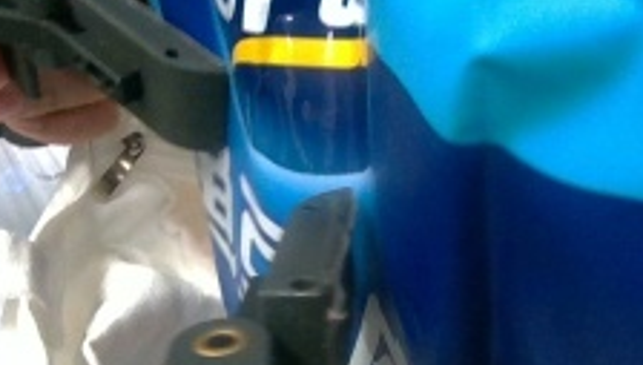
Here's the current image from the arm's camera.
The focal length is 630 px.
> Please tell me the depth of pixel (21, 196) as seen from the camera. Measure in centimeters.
Pixel (21, 196) sits about 39.5 centimeters away.
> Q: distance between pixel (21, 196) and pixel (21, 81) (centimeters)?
The distance is about 21.8 centimeters.
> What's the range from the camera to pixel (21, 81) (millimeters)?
About 200 millimeters.
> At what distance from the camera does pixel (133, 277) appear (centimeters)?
I'd estimate 23.2 centimeters.
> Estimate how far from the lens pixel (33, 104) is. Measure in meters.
Looks like 0.215 meters.
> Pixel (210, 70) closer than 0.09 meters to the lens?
No.
